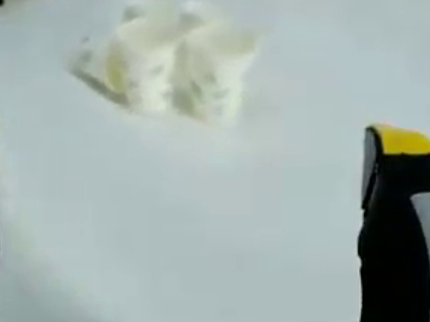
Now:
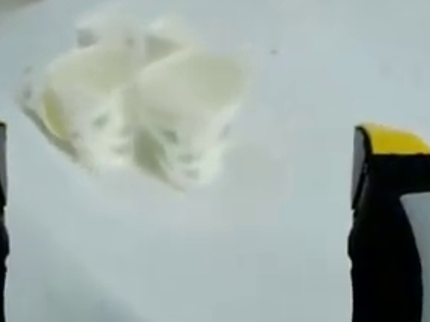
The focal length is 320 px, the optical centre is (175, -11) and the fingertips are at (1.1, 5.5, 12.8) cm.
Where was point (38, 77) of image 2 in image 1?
[101, 41]
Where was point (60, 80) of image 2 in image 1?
[127, 39]
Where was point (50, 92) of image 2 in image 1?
[116, 48]
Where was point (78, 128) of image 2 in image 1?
[137, 77]
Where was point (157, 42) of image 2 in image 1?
[189, 18]
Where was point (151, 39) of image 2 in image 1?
[183, 16]
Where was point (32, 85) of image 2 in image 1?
[92, 49]
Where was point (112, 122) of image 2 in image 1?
[164, 71]
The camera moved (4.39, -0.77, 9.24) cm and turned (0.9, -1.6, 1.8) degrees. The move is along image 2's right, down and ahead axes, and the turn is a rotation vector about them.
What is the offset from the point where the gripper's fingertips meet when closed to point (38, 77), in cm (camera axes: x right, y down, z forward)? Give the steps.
Same point in image 1: (101, 41)
Lens distortion: too large to triangulate
Depth: about 25.4 cm
Right of the camera: about -12.0 cm
Down from the camera: about 7.8 cm
Offset = (right, down, depth) - fingertips = (-12.0, 7.8, 25.4) - (1.1, 5.5, 12.8) = (-13.1, 2.3, 12.6) cm
Is that point where the fingertips would close? no
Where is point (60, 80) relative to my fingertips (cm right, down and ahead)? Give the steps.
Same point in image 1: (127, 39)
Lens distortion: too large to triangulate
Depth: about 21.2 cm
Right of the camera: about -8.2 cm
Down from the camera: about 6.6 cm
Offset = (right, down, depth) - fingertips = (-8.2, 6.6, 21.2) - (1.1, 5.5, 12.8) = (-9.3, 1.1, 8.4) cm
Is that point where the fingertips would close? no
